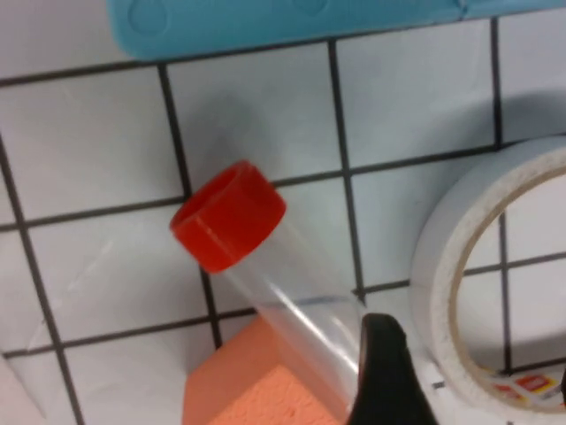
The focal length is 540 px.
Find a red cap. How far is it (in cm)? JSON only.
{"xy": [233, 214], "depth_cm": 13.5}
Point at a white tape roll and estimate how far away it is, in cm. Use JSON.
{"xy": [517, 168], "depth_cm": 15.1}
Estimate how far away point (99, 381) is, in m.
0.177
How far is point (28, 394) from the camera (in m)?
0.173
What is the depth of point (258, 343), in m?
0.161
